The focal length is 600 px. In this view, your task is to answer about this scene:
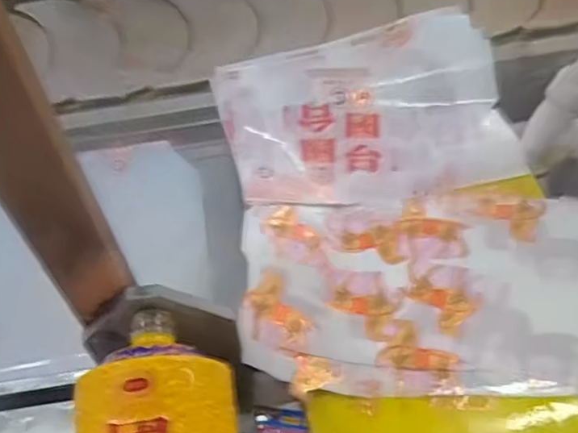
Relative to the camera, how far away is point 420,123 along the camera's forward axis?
23.11 inches

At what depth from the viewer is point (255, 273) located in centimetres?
47.0

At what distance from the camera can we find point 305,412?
432 mm

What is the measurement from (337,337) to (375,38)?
310 mm

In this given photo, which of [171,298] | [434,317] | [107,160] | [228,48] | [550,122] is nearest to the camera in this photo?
[171,298]

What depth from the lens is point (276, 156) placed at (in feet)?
1.82

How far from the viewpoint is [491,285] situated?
1.567 ft

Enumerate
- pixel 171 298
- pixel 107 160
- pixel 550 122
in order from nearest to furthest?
pixel 171 298 → pixel 550 122 → pixel 107 160

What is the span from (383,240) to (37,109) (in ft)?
1.08

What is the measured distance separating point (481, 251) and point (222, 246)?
216 millimetres

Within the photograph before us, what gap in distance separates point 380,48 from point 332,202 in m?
0.17

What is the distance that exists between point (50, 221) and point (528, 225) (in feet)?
1.24

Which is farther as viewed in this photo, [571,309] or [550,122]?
[550,122]

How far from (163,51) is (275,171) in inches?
8.78

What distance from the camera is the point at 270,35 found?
0.69m

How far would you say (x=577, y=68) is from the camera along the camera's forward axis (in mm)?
492

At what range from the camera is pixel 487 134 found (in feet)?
1.91

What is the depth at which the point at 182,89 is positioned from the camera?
64.2 centimetres

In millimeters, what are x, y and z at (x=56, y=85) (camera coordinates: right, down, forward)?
(-243, -134, 639)

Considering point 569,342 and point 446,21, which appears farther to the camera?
point 446,21

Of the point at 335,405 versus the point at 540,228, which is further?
the point at 540,228

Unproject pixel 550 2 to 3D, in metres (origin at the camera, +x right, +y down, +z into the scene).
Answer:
(0.274, -0.222, 0.672)

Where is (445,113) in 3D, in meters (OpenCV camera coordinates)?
(0.147, -0.095, 0.591)
